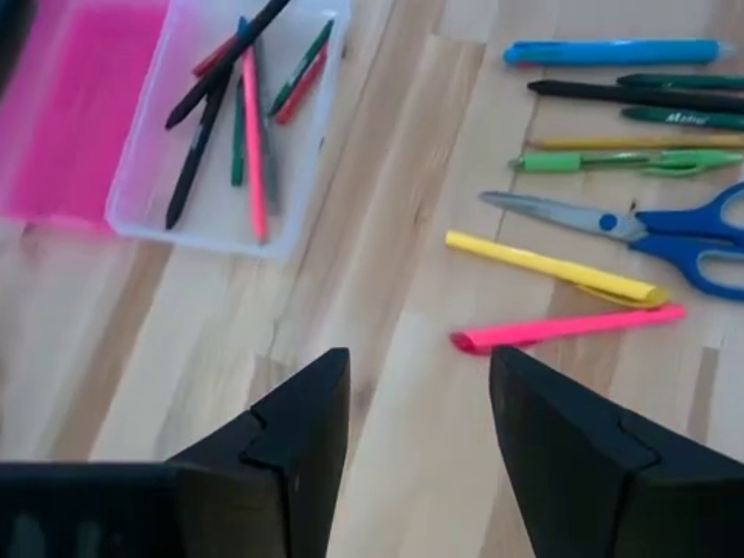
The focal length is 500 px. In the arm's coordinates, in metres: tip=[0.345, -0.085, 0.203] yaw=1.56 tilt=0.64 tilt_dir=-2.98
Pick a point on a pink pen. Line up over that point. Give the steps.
Pink pen: pixel (475, 341)
Spot straight below the gripper: (437, 407)
Offset right in the picture ≈ 0.024 m
Offset up in the picture ≈ 0.039 m
Picture right, in the arm's axes = (cos(yaw), sin(yaw)) = (cos(1.56), sin(1.56)) = (0.011, 1.000)
Picture up, in the arm's axes = (-sin(yaw), cos(yaw)) = (-1.000, 0.011)
Move = offset right · picture right + offset up · picture up = 0.024 · (0.011, 1.000) + 0.039 · (-1.000, 0.011) = (-0.039, 0.024) m
Target = tip + move = (0.345, -0.085) + (-0.039, 0.024) = (0.306, -0.061) m
Distance to move = √((-0.039)² + 0.024²) = 0.046 m
Already lined up (within 0.02 m)? 0.046 ≥ 0.02, so no
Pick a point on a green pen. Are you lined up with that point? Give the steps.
Green pen: pixel (320, 41)
Spot straight below the gripper: (437, 407)
Offset right in the picture ≈ -0.079 m
Offset up in the picture ≈ 0.267 m
Picture right, in the arm's axes = (cos(yaw), sin(yaw)) = (cos(1.56), sin(1.56)) = (0.011, 1.000)
Picture up, in the arm's axes = (-sin(yaw), cos(yaw)) = (-1.000, 0.011)
Move = offset right · picture right + offset up · picture up = -0.079 · (0.011, 1.000) + 0.267 · (-1.000, 0.011) = (-0.268, -0.076) m
Target = tip + move = (0.345, -0.085) + (-0.268, -0.076) = (0.077, -0.161) m
Distance to move = √((-0.268)² + (-0.076)²) = 0.279 m
Lined up (within 0.02 m)? 0.279 ≥ 0.02, so no
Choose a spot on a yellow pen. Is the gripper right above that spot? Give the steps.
Yellow pen: pixel (626, 292)
Spot straight below the gripper: (437, 407)
Offset right in the picture ≈ 0.115 m
Offset up in the picture ≈ 0.066 m
Picture right, in the arm's axes = (cos(yaw), sin(yaw)) = (cos(1.56), sin(1.56)) = (0.011, 1.000)
Picture up, in the arm's axes = (-sin(yaw), cos(yaw)) = (-1.000, 0.011)
Move = offset right · picture right + offset up · picture up = 0.115 · (0.011, 1.000) + 0.066 · (-1.000, 0.011) = (-0.065, 0.116) m
Target = tip + move = (0.345, -0.085) + (-0.065, 0.116) = (0.280, 0.031) m
Distance to move = √((-0.065)² + 0.116²) = 0.133 m
Lined up (within 0.02 m)? 0.133 ≥ 0.02, so no
